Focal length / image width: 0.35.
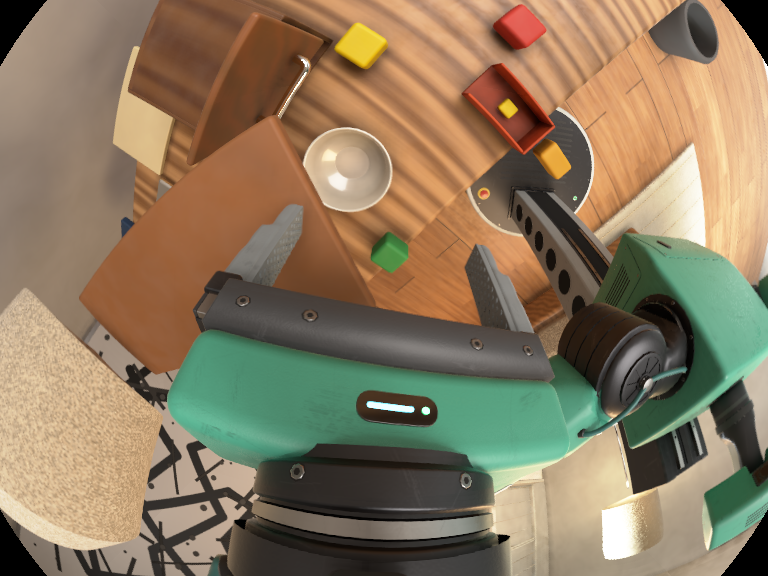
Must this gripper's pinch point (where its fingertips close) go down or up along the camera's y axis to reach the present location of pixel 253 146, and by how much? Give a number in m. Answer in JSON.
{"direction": "up", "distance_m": 0.058}

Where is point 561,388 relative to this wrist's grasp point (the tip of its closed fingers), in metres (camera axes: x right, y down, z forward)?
(0.168, 0.128, 0.043)

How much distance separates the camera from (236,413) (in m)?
0.046

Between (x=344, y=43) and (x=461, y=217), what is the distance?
1.117 m

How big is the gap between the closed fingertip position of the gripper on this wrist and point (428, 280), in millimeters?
1454

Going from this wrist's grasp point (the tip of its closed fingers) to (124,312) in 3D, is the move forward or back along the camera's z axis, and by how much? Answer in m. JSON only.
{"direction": "forward", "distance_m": 0.056}

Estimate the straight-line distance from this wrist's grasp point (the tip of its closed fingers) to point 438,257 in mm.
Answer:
1351

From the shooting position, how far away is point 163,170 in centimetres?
44.7

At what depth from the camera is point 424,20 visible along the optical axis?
263 mm

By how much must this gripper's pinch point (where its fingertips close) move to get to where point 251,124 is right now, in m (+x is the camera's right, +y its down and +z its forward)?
(-0.166, -0.169, 0.096)

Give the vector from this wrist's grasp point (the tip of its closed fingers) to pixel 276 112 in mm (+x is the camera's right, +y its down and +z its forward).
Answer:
(-130, -175, 89)

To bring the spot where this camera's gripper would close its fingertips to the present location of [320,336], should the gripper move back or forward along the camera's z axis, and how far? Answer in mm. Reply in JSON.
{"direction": "back", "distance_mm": 94}

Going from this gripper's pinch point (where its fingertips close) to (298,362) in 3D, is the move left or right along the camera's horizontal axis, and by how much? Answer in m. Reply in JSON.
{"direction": "left", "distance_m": 0.023}

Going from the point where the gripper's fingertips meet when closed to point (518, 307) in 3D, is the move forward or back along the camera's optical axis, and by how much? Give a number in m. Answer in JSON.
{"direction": "back", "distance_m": 0.043}

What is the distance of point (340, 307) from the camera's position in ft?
0.254

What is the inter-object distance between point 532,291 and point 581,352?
156.7 cm

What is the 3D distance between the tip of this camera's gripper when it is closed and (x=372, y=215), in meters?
0.379

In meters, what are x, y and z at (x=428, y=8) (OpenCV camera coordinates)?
(0.069, -0.434, 0.247)

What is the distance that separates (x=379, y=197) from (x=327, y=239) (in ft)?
0.895

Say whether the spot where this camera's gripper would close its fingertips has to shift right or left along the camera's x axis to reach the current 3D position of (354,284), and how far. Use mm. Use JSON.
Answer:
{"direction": "left", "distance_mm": 27}
